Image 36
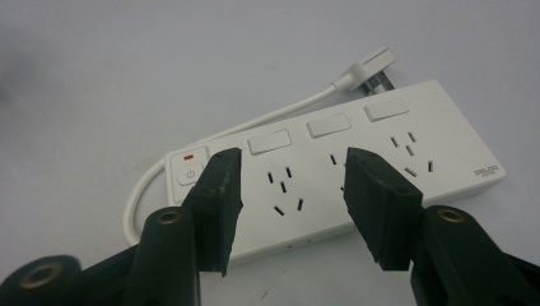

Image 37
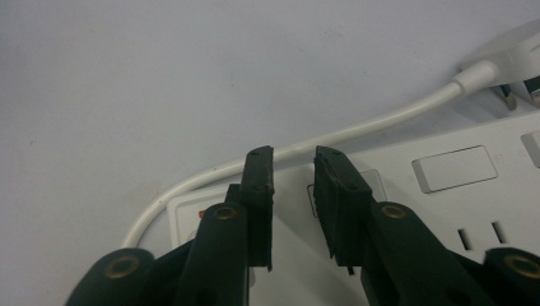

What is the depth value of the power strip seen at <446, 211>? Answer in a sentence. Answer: Measured from the camera, the power strip seen at <446, 211> is 10.6cm away.
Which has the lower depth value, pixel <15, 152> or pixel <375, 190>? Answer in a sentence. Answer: Comparing pixel <15, 152> and pixel <375, 190>, the smaller distance from the camera belongs to pixel <375, 190>.
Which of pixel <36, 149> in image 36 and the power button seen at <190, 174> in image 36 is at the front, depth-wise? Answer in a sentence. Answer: Between the power button seen at <190, 174> in image 36 and pixel <36, 149> in image 36, the nearer to the camera turns out to be the power button seen at <190, 174> in image 36.
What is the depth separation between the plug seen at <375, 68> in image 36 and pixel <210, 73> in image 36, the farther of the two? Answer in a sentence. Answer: The depth offset of pixel <210, 73> in image 36 relative to the plug seen at <375, 68> in image 36 is 5.9cm.
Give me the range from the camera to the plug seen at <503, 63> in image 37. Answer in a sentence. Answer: The z-distance from the camera to the plug seen at <503, 63> in image 37 is 11.8cm.
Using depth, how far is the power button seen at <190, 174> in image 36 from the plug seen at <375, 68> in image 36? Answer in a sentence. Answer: The distance separating the power button seen at <190, 174> in image 36 and the plug seen at <375, 68> in image 36 is roughly 15.8cm.
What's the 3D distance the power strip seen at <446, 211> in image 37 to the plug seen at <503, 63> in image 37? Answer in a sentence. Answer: The power strip seen at <446, 211> in image 37 and the plug seen at <503, 63> in image 37 are 7.0cm apart.
